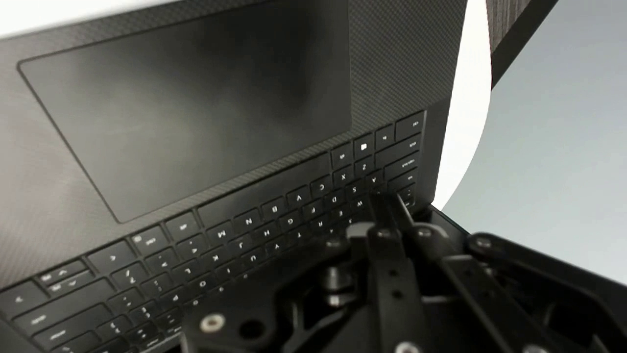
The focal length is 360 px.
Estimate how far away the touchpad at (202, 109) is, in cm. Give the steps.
Physical span: about 15.1 cm
Edge pixels: (66, 143), (349, 74)
Apparent span = sqrt((349 - 66)^2 + (143 - 74)^2) = 291 px
Depth = focal length * physical span / apparent span = 360 * 15.1 / 291 = 18.7 cm
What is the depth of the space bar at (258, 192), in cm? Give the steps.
Physical span: about 9.2 cm
Edge pixels: (201, 218), (329, 162)
Apparent span = sqrt((329 - 201)^2 + (218 - 162)^2) = 140 px
Depth = focal length * physical span / apparent span = 360 * 9.2 / 140 = 23.7 cm
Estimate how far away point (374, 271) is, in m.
0.10
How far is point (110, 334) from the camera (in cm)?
22.9
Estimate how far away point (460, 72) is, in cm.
27.9
